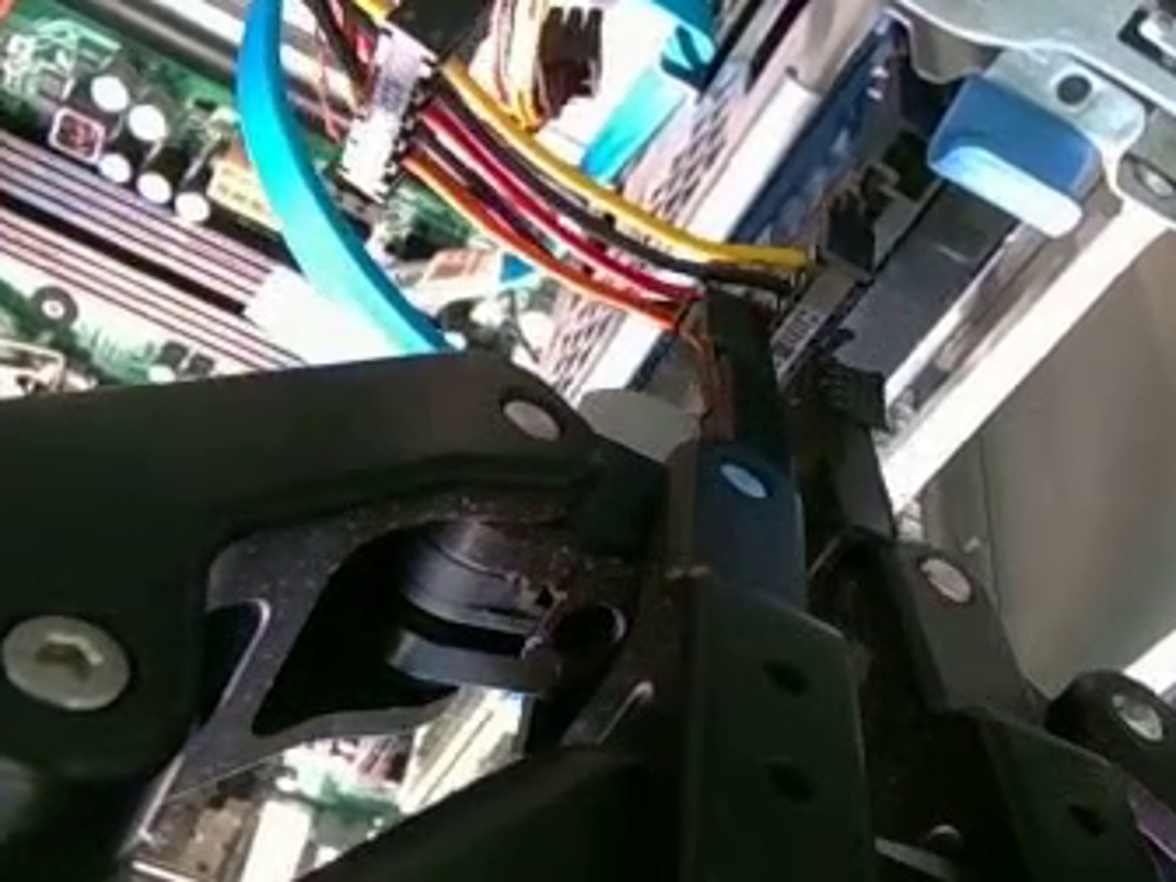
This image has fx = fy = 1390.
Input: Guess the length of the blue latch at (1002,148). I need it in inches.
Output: 0.7 in
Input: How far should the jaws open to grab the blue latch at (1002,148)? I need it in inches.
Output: 0.4 in
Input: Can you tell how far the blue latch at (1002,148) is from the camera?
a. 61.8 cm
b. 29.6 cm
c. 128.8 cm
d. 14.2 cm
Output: d
